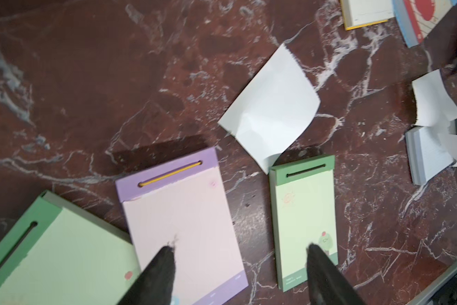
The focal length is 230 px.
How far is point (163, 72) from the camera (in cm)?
22.8
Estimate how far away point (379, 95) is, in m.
0.366
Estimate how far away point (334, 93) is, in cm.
32.6
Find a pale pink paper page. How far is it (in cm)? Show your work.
Position in the image: (181, 215)
Edge pixels: (167, 185), (209, 293)
Apparent size = sqrt((209 - 167)^2 + (293 - 185)^2) = 116 px
True size ≈ 10.9 cm
Distance from the camera = focal length * true size / apparent size = 230 * 10.9 / 116 = 21.6 cm
